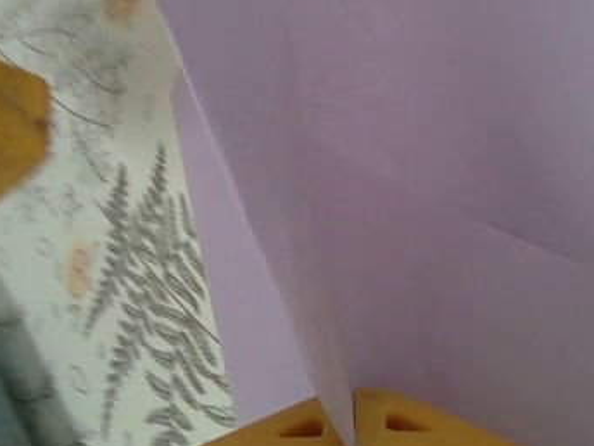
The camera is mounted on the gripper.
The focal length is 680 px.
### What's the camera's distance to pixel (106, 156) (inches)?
7.6 in

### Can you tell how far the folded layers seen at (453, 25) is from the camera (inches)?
4.2 in

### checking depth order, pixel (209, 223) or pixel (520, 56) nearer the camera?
pixel (520, 56)

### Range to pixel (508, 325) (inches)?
4.0 in

